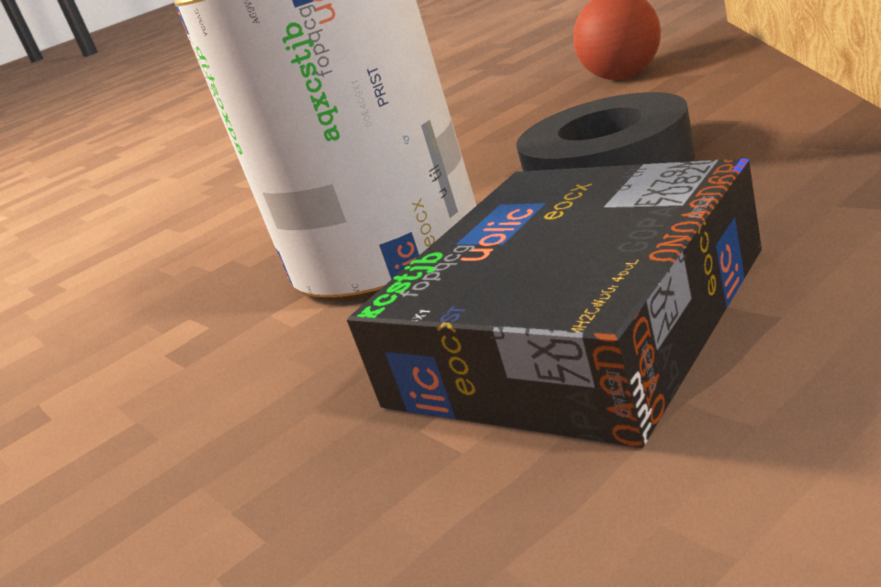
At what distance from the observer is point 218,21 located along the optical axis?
25.5 centimetres

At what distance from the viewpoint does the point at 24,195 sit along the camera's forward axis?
2.043 feet

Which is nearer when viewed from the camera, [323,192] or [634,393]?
[634,393]

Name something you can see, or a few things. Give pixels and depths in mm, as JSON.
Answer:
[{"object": "ball", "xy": [617, 37], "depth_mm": 412}, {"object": "box", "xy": [566, 299], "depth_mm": 192}]

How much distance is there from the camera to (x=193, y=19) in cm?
26.2

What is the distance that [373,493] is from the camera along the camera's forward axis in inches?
7.83

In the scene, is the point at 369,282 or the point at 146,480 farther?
the point at 369,282

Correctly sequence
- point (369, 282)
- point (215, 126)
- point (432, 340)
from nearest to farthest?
1. point (432, 340)
2. point (369, 282)
3. point (215, 126)

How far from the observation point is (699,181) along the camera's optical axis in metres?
0.228

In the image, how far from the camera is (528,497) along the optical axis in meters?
0.183

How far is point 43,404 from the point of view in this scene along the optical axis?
29.6 centimetres

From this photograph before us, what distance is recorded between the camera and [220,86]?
27.1 cm

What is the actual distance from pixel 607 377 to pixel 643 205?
0.063 m

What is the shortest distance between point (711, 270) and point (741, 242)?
0.074ft

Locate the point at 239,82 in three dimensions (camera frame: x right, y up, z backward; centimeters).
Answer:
(-6.1, 6.4, -26.3)

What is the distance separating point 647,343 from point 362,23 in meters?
0.134

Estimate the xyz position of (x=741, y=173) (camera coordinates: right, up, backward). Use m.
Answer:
(0.079, 0.032, -0.228)

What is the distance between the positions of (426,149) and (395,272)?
0.136 feet
